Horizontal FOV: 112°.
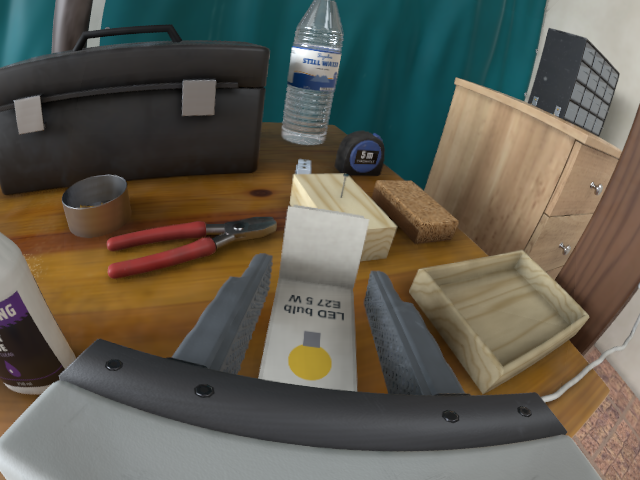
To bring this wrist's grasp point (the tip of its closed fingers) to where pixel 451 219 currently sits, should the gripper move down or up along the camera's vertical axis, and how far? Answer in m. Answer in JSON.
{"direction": "up", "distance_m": 0.050}

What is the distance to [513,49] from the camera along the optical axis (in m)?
1.424

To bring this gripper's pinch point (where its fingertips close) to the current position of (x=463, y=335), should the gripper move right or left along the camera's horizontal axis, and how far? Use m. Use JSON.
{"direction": "right", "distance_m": 0.113}

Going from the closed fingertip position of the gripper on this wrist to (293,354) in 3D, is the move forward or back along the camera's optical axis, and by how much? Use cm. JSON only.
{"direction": "back", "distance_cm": 4.2}

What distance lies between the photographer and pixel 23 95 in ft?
0.830

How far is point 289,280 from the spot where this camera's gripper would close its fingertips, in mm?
20

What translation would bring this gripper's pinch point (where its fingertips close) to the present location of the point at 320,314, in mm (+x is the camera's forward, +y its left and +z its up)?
(-15, -1, -19)

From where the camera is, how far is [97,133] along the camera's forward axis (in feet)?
1.076

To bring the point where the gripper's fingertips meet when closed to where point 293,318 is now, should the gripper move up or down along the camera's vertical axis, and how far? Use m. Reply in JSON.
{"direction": "down", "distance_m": 0.020}

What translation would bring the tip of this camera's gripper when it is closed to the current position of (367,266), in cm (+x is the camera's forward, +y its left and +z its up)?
(11.3, -4.7, -0.1)

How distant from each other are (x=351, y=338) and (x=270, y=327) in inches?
1.83

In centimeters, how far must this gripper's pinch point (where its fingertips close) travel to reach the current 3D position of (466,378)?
14.2

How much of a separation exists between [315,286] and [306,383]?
0.073 meters

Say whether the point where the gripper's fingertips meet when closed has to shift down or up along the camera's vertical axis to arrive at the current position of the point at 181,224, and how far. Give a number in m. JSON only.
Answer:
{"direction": "up", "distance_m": 0.041}

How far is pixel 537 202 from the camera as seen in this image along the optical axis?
2.146ft

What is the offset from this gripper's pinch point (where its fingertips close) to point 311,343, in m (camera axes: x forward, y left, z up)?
(-0.034, 0.004, -0.031)

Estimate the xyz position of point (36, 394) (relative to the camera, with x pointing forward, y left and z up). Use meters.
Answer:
(0.143, 0.191, -0.104)

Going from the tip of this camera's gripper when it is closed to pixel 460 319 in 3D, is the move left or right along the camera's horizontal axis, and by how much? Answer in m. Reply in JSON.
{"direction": "right", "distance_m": 0.111}

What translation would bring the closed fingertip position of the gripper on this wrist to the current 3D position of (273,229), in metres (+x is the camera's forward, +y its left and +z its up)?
(0.126, 0.047, 0.036)

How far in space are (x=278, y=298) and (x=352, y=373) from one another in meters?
0.066
